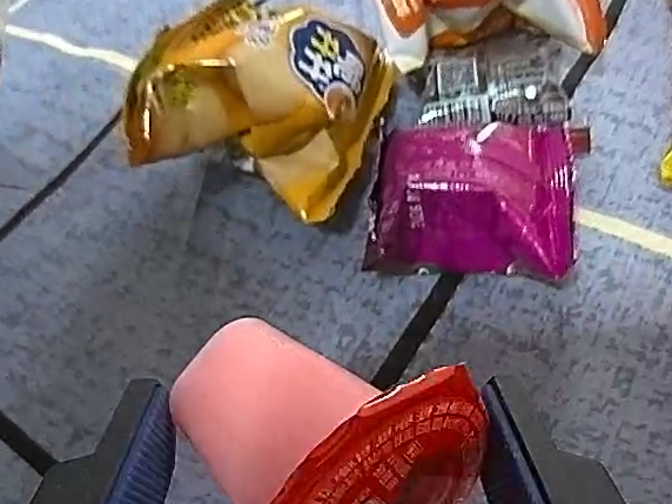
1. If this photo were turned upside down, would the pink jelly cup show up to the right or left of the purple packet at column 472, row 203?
right
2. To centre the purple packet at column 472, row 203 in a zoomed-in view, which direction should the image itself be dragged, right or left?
left
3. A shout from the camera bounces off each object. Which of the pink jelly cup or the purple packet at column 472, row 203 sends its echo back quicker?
the pink jelly cup
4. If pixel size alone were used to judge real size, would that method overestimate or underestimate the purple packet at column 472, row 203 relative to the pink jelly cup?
underestimate
